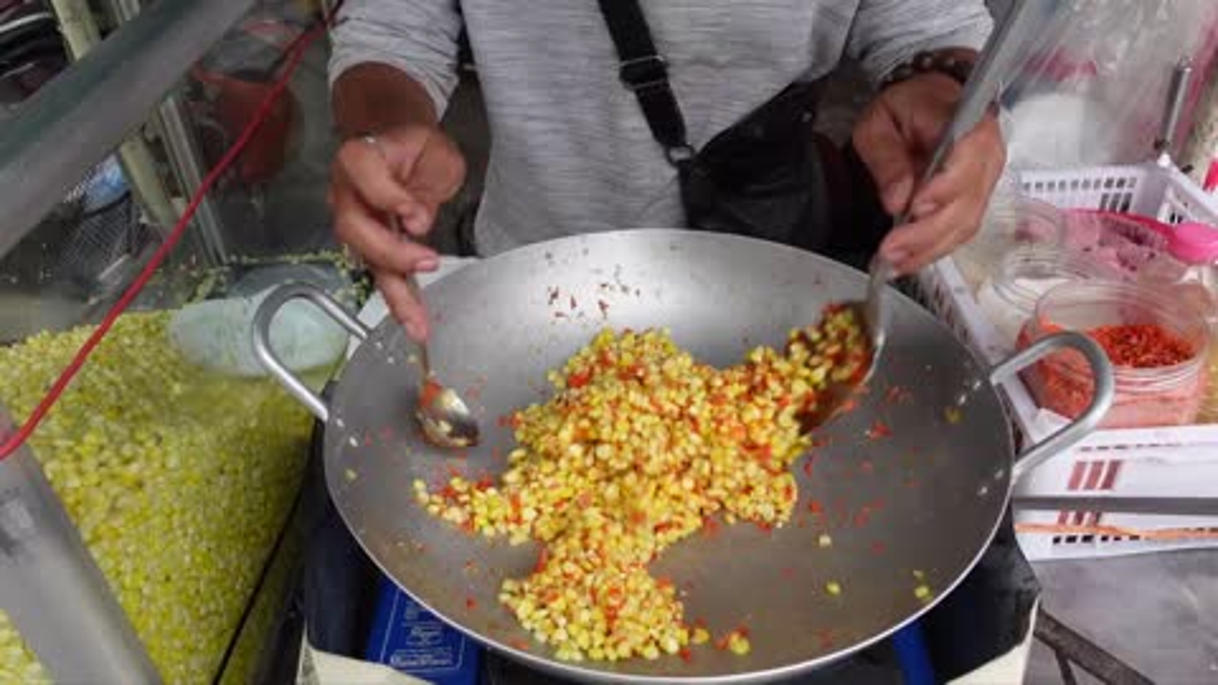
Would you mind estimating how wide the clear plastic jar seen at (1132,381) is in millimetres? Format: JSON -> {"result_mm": 125}
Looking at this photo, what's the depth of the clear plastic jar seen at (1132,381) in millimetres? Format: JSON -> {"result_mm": 802}
